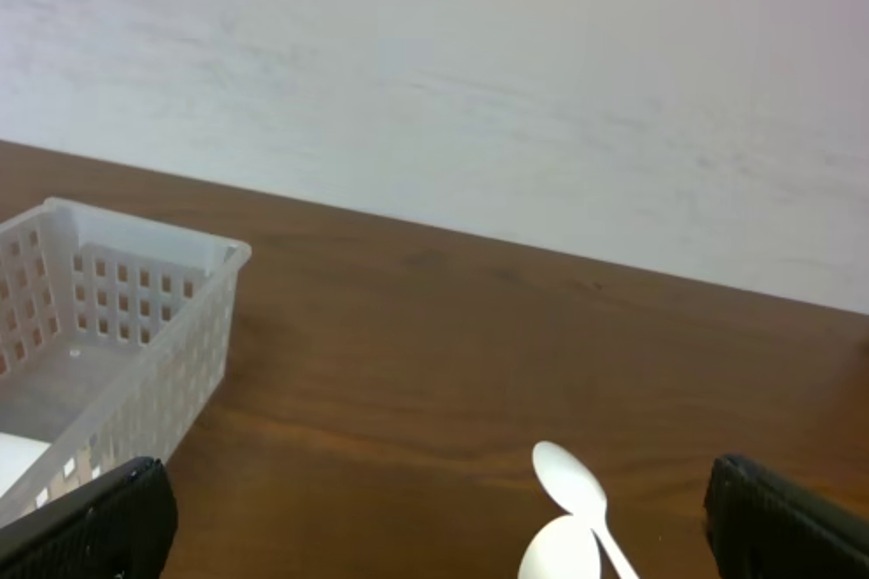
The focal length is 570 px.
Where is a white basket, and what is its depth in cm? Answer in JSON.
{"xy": [51, 331], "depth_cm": 35.3}
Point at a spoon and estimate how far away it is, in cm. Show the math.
Pixel: (560, 569)
Edges: (521, 563), (598, 563)
Size in the image = 598 - 521 = 77 px
Physical size ≈ 3.9 cm
Distance = focal length · physical size / size in the image = 570 · 3.9 / 77 = 28.9 cm
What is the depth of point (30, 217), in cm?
31.1
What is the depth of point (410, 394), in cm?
37.9
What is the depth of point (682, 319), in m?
0.557
